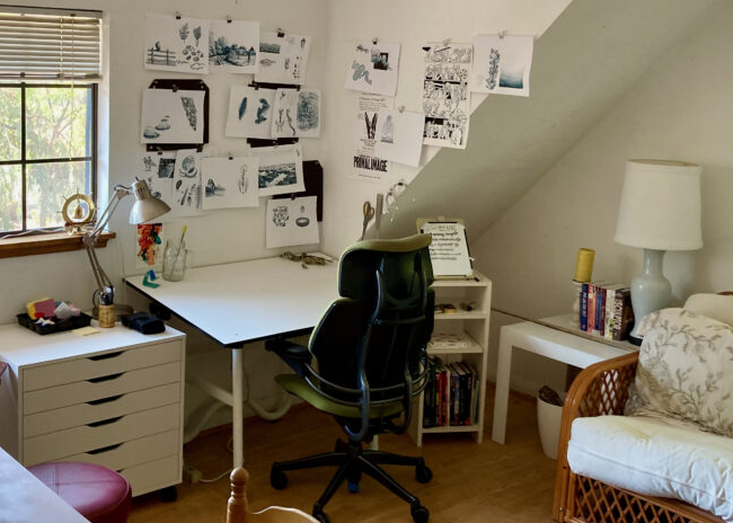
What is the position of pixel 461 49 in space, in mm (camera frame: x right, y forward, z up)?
(355, 3578, 793)

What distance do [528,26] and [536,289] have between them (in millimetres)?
1610

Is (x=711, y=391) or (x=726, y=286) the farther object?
(x=726, y=286)

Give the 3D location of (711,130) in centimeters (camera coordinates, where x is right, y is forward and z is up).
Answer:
(139, 387, 53)

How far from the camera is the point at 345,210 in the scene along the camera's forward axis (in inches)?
168

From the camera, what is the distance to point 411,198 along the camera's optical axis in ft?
13.2

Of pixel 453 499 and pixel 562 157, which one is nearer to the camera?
pixel 453 499

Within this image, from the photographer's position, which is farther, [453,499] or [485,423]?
[485,423]

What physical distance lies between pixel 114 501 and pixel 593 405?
171cm

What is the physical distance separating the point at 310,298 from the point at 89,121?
1096mm

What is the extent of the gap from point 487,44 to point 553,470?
170cm

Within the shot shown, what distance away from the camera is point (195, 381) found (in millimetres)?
3815

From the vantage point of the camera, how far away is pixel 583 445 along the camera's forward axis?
327 cm

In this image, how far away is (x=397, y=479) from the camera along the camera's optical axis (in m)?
3.76

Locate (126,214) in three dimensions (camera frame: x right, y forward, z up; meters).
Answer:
(-0.94, 3.78, 0.18)

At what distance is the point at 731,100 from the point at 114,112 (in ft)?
7.89

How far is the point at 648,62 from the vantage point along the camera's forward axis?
3973 mm

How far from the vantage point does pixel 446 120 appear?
3688 millimetres

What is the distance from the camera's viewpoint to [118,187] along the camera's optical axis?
3620 mm

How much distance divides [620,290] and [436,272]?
747 mm

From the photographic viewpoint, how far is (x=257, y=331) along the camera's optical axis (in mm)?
3263
